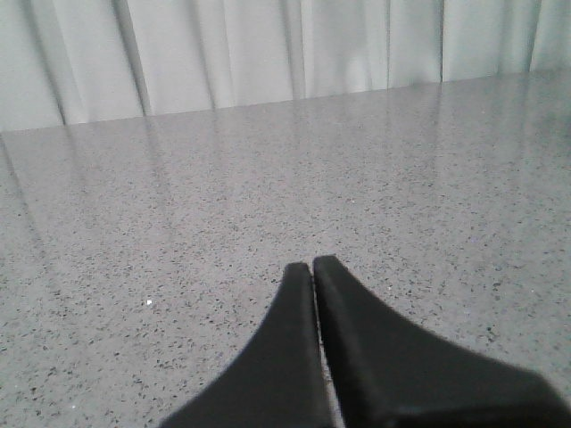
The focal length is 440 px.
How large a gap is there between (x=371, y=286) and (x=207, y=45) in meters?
0.535

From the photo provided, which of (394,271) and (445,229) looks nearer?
(394,271)

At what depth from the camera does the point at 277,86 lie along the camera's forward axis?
0.721 m

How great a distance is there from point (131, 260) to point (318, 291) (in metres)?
0.254

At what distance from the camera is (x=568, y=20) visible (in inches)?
28.41

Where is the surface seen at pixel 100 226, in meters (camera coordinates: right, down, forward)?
(-0.148, 0.026, 0.379)

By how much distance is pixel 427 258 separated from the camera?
0.945 ft

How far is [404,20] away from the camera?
697mm

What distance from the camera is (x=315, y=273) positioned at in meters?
0.102

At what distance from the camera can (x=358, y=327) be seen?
7.6 centimetres

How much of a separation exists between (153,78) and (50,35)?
0.154 meters

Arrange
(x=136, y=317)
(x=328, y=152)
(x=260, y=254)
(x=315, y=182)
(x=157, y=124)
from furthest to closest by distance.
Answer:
(x=157, y=124)
(x=328, y=152)
(x=315, y=182)
(x=260, y=254)
(x=136, y=317)

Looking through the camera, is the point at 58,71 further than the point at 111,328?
Yes

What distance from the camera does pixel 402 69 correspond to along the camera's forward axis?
728mm

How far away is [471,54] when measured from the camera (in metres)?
0.725

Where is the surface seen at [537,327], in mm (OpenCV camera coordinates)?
(133, 67, 225)

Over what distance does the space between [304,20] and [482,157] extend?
1.228ft

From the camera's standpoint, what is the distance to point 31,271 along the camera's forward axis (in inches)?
12.75

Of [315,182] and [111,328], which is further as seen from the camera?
[315,182]

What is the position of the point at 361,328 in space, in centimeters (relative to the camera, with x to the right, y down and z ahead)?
(1.5, 2.3, 7.6)

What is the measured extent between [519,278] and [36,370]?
0.897 ft

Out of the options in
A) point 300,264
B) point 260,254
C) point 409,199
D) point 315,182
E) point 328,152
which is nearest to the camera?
point 300,264

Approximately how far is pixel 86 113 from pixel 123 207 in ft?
1.186
